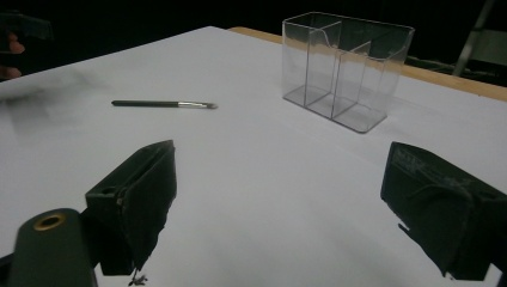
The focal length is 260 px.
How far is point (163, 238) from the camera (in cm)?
20.1
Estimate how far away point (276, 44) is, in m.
0.546
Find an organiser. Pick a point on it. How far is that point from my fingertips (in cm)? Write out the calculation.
Where the fingertips would meet: at (273, 158), depth: about 11.2 cm
Organiser: at (343, 52), depth: about 25.9 cm
Forward = object depth - fingertip depth = 25.9 - 11.2 = 14.7 cm
Right of the fingertips: about 8.2 cm
Down from the fingertips: about -9.8 cm
Straight-line distance = sqrt(forward^2 + right^2 + down^2) = sqrt(14.7^2 + 8.2^2 + (-9.8)^2) = 19.5 cm
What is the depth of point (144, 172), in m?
0.077
